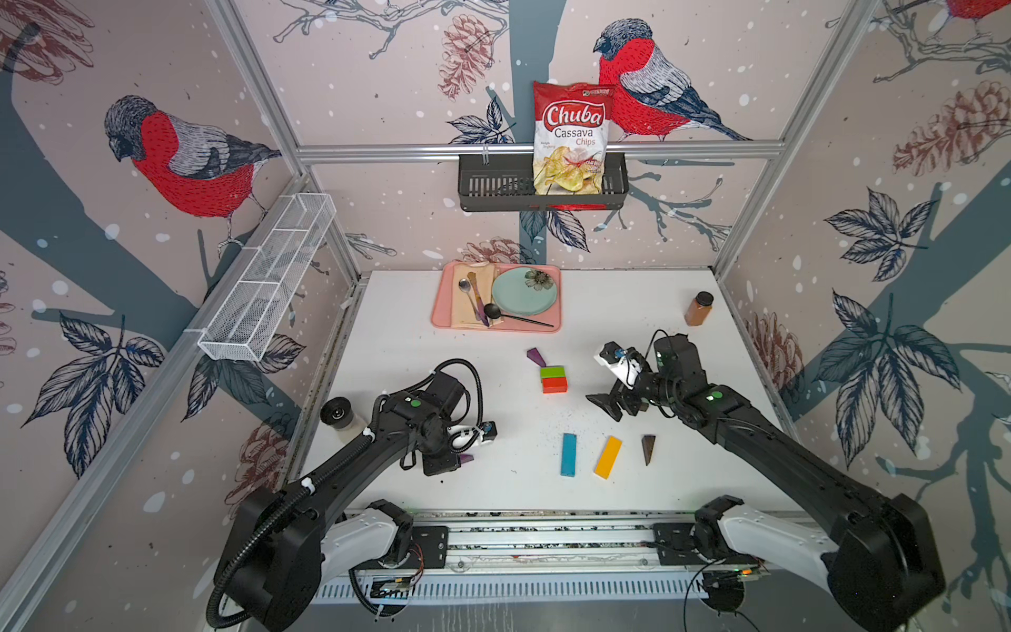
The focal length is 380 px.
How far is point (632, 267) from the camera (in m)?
1.273
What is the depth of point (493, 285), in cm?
116.6
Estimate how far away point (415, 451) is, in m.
0.591
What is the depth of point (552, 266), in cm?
123.4
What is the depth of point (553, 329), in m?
1.080
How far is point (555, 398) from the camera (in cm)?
95.1
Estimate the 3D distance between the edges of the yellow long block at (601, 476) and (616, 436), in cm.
9.7
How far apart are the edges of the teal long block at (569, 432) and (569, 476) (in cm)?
9.4
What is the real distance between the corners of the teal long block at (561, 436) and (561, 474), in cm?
8.0
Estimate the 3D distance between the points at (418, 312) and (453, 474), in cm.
48.0
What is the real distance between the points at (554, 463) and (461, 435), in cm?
25.4
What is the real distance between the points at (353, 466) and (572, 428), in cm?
54.7
